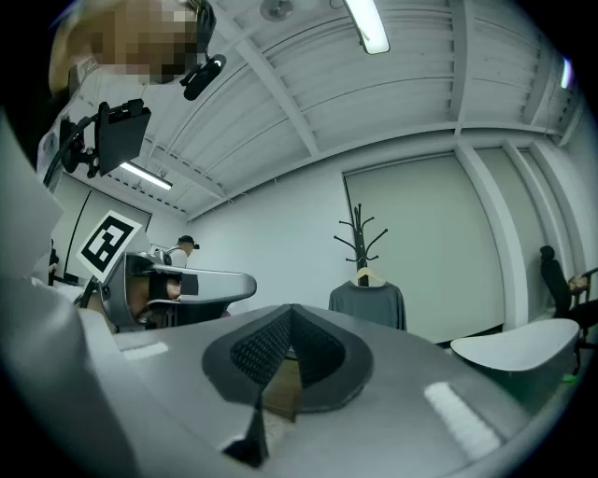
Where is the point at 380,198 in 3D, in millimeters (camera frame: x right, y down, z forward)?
(993, -467, 1526)

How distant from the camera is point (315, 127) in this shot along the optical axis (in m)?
1.527

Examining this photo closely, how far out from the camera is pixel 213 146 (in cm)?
167.5

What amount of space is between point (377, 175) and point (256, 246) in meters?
1.971

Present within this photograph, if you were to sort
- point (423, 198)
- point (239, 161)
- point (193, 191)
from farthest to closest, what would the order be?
1. point (193, 191)
2. point (239, 161)
3. point (423, 198)

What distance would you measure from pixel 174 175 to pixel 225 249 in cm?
183.5

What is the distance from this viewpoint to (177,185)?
237.6 centimetres

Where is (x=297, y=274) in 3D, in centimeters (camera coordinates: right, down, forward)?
(-0.7, 43.3, 162.1)

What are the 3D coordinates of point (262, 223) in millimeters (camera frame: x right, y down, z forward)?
(-557, -209, 2136)

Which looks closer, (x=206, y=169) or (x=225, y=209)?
(x=206, y=169)

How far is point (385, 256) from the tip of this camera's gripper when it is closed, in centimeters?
153.1

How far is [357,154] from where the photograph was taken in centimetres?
164.0

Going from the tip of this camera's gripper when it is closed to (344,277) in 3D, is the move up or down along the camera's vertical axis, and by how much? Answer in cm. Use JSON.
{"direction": "down", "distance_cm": 36.1}

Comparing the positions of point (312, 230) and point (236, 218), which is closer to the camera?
point (312, 230)

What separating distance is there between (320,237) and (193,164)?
95.41 inches

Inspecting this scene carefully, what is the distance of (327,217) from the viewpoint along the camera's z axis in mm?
1655

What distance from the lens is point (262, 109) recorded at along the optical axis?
1.284 metres

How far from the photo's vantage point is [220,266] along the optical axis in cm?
234.1

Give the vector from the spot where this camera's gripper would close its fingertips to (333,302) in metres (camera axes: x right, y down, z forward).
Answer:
(0.226, 0.360, 0.716)

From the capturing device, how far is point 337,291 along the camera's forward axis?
0.849 meters

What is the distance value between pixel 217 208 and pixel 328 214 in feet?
8.674

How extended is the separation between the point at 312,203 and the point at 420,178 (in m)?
1.413

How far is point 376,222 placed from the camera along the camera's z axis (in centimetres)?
147.5

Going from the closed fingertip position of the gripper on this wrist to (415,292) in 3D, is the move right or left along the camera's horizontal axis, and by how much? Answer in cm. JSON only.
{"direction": "right", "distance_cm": 113.9}

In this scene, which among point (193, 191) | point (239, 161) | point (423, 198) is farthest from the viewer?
point (193, 191)

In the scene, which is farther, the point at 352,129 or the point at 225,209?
the point at 225,209

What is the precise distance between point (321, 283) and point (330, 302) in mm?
635
